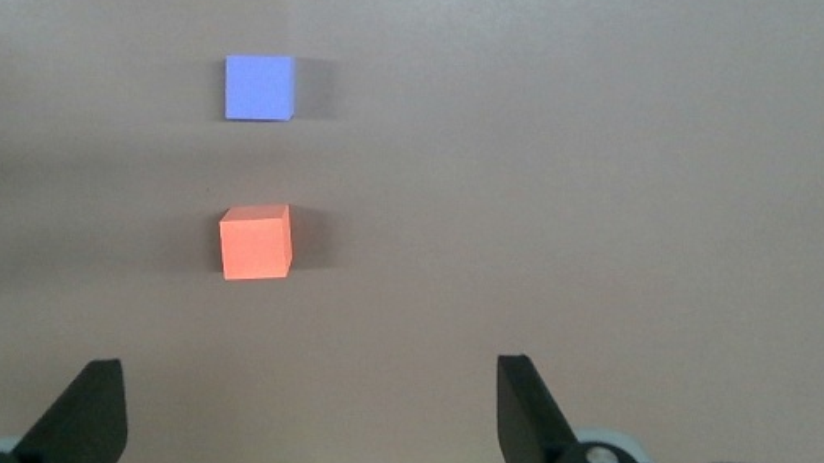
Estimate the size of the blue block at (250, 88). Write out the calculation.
Physical size ≈ 6.5 cm
Endpoints: (225, 88), (294, 88)
Size in the image = 294 - 225 = 69 px
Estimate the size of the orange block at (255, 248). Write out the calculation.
Physical size ≈ 7.3 cm
Endpoints: (254, 206), (257, 277)
Size in the image = √((257 - 254)² + (277 - 206)²) = 71 px
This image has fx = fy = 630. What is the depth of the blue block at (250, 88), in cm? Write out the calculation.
Distance = focal length × physical size / size in the image = 630 × 6.5 / 69 = 59.3 cm
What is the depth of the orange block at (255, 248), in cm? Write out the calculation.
Distance = focal length × physical size / size in the image = 630 × 7.3 / 71 = 64.8 cm
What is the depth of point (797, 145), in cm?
66.6
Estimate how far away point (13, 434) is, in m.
0.72
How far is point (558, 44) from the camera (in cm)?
65.2
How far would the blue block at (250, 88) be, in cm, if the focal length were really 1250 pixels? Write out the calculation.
Distance = focal length × physical size / size in the image = 1250 × 6.5 / 69 = 117.8 cm
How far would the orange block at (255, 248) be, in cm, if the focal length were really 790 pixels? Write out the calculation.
Distance = focal length × physical size / size in the image = 790 × 7.3 / 71 = 81.2 cm
